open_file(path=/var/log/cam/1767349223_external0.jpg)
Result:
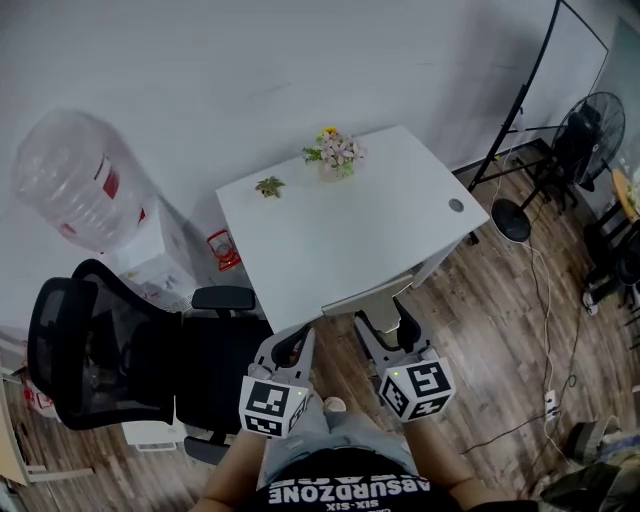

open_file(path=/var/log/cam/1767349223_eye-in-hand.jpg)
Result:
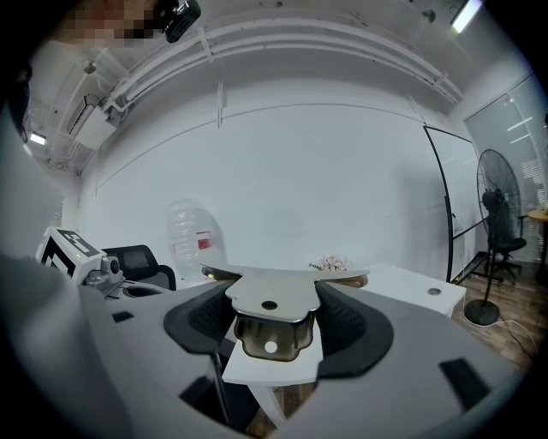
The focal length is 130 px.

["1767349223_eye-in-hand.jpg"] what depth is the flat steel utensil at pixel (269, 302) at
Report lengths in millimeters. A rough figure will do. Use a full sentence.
The flat steel utensil at pixel (269, 302) appears at a camera distance of 56 mm.

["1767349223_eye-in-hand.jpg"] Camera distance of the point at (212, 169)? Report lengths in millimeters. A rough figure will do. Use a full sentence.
Relative to the camera, the point at (212, 169) sits at a depth of 943 mm.

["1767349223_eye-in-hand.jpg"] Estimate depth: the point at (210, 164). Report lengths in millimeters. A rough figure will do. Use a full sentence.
By my estimate, the point at (210, 164) is 948 mm from the camera.

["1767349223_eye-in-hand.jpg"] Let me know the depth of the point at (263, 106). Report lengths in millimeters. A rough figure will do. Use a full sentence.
The range from the camera to the point at (263, 106) is 969 mm.

